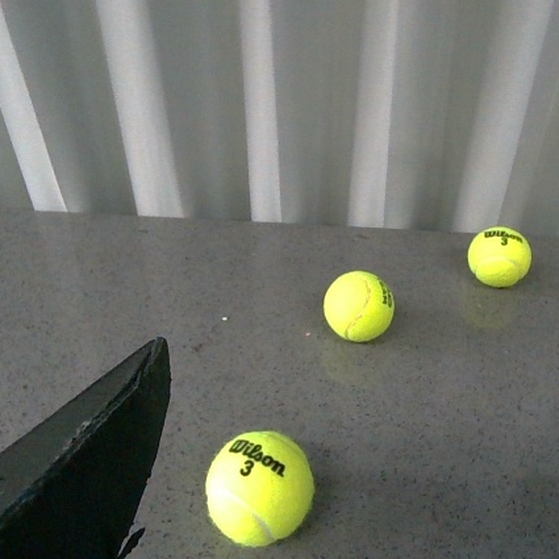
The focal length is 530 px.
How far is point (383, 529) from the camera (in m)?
0.351
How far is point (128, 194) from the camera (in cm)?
72.3
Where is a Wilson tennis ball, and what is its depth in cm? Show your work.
Position in the image: (500, 250)
Opposite edges: (468, 257), (530, 257)
Span in the image = 530 − 468 = 62 px
Physical span ≈ 6.7 cm
Depth = focal length × physical span / span in the image = 530 × 6.7 / 62 = 57.3 cm
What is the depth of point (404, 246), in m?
0.677
